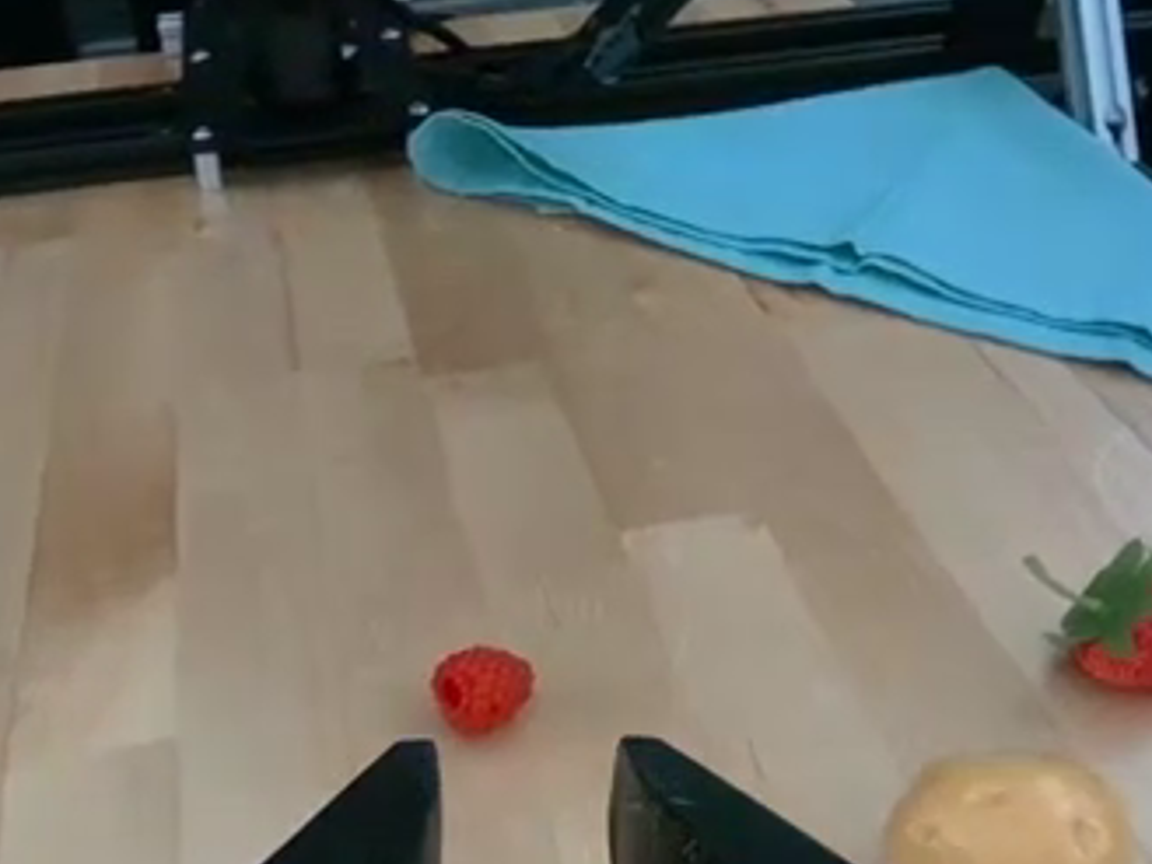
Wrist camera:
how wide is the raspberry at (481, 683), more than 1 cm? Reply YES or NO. YES.
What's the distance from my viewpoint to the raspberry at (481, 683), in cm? About 29.9 cm from the camera.
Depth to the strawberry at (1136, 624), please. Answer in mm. The strawberry at (1136, 624) sits about 291 mm away.
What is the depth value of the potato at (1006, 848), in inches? The camera is 9.4 in from the potato at (1006, 848).
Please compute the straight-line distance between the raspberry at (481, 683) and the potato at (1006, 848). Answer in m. It's about 0.128 m.
